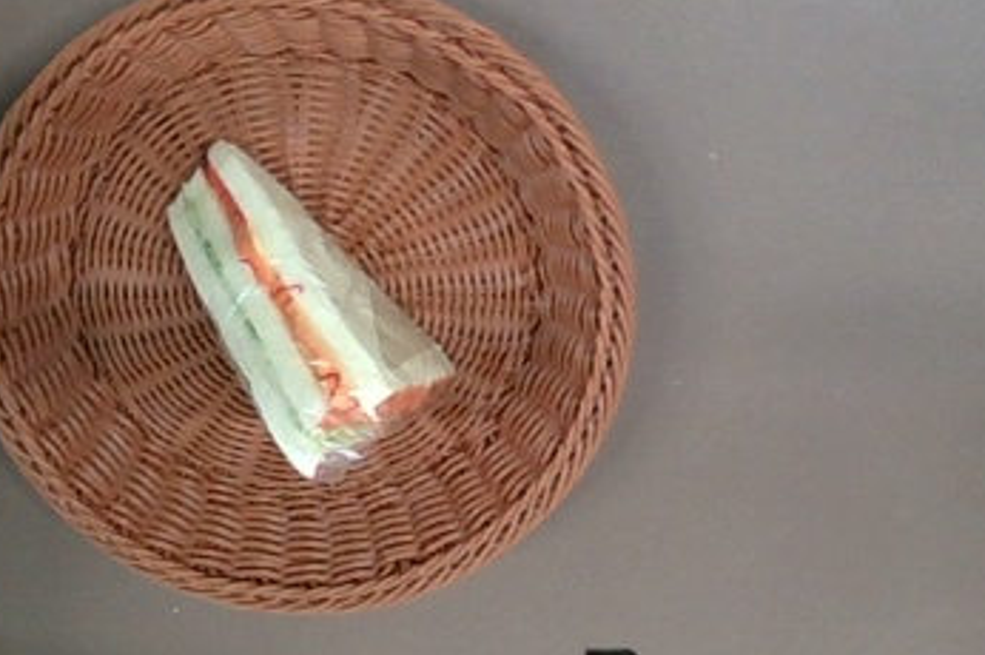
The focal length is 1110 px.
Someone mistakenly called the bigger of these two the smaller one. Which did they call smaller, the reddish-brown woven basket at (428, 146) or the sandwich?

The reddish-brown woven basket

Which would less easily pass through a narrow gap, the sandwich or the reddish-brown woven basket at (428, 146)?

The reddish-brown woven basket

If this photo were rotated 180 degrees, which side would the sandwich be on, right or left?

Right

